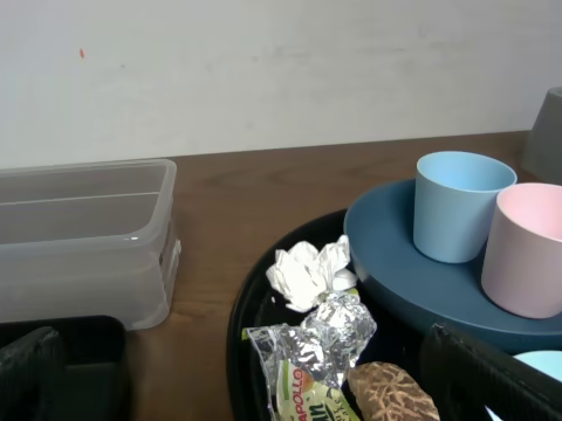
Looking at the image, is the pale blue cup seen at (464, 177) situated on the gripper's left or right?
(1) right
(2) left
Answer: (1) right
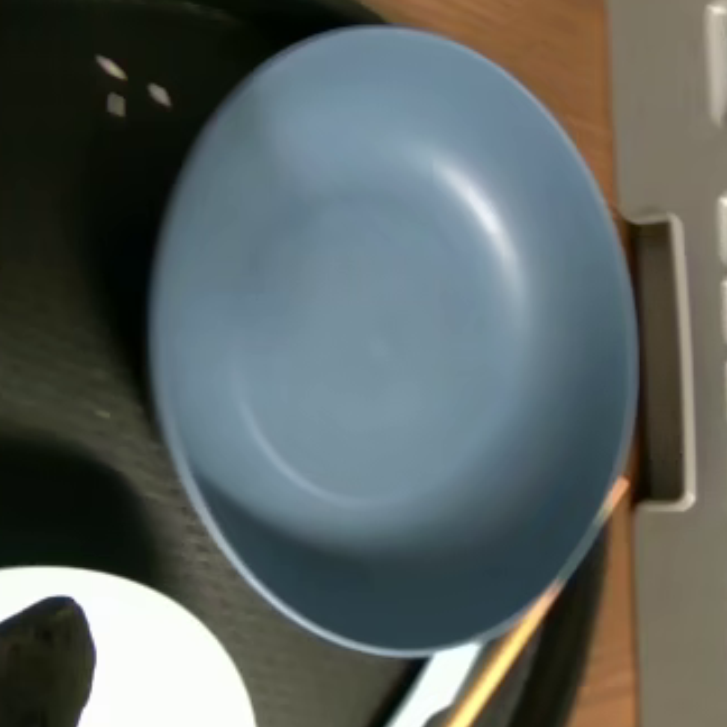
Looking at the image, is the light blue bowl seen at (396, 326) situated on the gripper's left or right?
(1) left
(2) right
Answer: (1) left
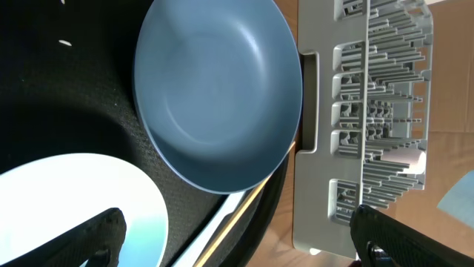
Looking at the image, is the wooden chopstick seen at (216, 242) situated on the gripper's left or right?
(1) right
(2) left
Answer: (2) left
